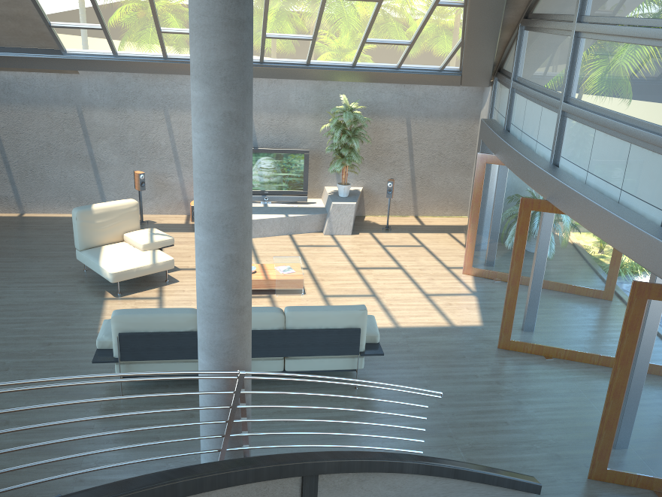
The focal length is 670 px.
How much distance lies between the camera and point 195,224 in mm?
4401

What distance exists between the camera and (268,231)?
12.0 metres

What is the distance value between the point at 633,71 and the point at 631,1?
0.69 metres

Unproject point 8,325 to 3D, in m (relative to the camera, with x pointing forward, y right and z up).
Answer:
(8.37, -4.01, -0.96)

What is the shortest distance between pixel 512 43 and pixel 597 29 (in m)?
3.60

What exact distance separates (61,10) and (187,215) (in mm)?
4581

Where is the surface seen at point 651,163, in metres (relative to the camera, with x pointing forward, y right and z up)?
(6.03, 2.92, 0.77)

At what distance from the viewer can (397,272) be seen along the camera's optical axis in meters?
10.7

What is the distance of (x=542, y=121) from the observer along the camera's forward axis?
8642mm

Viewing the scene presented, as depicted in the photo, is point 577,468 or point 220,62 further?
point 577,468

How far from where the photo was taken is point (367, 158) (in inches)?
514

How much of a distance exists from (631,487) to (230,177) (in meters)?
4.61

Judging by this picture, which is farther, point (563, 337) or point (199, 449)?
point (563, 337)

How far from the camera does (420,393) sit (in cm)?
558

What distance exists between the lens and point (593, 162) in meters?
7.10

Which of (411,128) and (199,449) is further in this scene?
(411,128)

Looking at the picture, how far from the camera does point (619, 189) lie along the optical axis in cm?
656

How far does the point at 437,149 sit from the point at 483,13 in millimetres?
4053

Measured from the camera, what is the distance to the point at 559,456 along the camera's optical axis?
249 inches

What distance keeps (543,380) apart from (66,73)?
9.12 metres

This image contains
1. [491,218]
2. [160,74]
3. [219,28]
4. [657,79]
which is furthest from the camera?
[160,74]

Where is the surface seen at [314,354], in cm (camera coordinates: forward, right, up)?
(710, -18, -113)

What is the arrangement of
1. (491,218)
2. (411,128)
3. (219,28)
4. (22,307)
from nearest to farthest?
(219,28) → (22,307) → (491,218) → (411,128)
